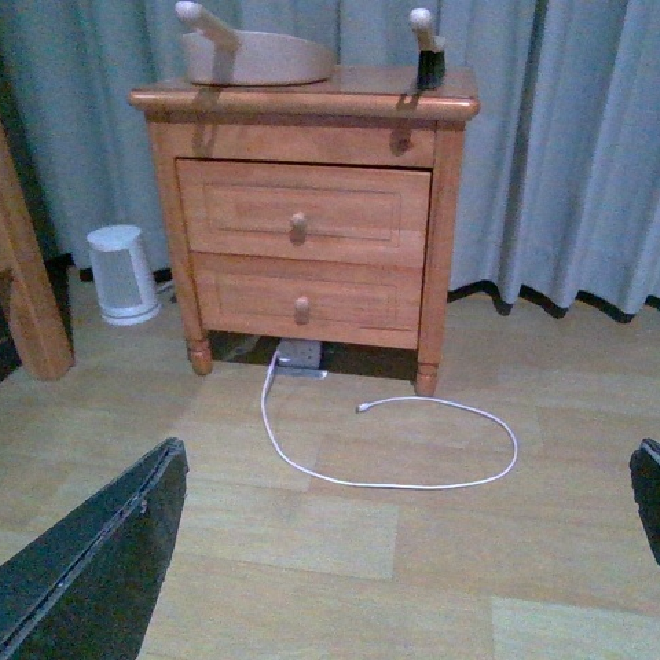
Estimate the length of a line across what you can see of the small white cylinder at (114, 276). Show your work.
Physical span ≈ 11.3 cm
Edges: (95, 281), (149, 268)
Span in pixels = √((149 - 95)² + (281 - 268)²) = 56 px
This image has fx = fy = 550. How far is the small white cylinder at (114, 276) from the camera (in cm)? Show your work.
Distance = focal length × physical span / span in pixels = 550 × 11.3 / 56 = 111.0 cm
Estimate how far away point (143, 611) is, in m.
0.087
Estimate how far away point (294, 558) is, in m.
0.716
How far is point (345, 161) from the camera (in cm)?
76.3
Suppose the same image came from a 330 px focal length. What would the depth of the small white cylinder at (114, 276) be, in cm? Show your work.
Distance = focal length × physical span / span in pixels = 330 × 11.3 / 56 = 66.6 cm
